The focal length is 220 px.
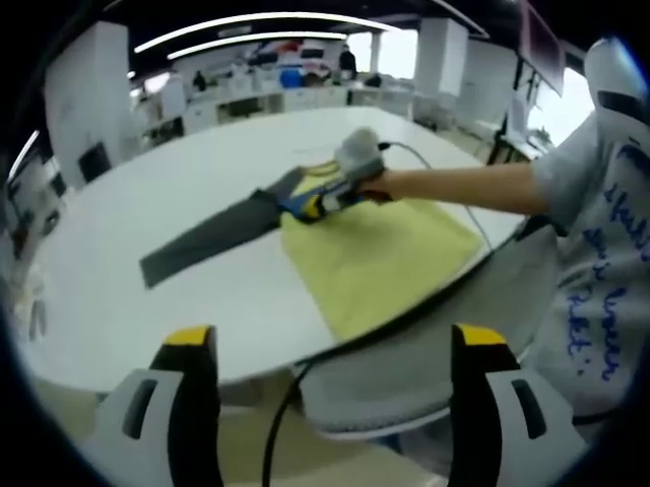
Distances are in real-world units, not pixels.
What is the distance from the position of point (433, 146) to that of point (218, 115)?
2.368 m

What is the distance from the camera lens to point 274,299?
0.296 metres

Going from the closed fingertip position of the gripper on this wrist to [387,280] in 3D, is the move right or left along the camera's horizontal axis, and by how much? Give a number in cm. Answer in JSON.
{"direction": "right", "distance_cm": 8.8}

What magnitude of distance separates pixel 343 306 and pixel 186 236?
0.341m

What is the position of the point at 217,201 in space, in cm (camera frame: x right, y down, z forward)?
(-27.2, -8.5, 45.8)

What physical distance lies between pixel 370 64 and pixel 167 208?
22.060 ft

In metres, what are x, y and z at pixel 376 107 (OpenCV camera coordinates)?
(0.499, -1.485, 2.110)

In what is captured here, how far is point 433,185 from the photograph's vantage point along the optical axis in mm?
279

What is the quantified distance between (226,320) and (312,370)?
139mm

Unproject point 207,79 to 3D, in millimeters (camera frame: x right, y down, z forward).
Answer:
(-3573, -4513, 4156)

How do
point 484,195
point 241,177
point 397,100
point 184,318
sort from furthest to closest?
point 397,100, point 241,177, point 184,318, point 484,195

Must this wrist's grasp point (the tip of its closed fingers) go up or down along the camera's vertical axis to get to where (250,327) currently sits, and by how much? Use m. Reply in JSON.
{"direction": "down", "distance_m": 0.073}

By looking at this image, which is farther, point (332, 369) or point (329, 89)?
point (329, 89)

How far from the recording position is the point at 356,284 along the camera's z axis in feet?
1.044

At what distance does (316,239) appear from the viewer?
1.248 feet

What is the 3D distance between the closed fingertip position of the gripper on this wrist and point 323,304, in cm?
17.4

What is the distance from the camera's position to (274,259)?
0.349 metres

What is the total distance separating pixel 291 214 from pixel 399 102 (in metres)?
2.527

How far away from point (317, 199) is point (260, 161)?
33.3 centimetres

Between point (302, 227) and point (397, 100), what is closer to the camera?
point (302, 227)

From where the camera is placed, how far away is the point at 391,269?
1.115 feet

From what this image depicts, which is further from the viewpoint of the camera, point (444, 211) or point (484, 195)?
point (444, 211)

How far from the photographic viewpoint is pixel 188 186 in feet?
1.675

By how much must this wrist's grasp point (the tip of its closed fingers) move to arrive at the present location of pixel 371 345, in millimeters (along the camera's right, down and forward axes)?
(56, 99, 145)

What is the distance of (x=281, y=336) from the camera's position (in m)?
0.258

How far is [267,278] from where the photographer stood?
0.322 meters

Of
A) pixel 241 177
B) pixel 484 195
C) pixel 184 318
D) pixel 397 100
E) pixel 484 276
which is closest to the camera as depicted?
pixel 484 195
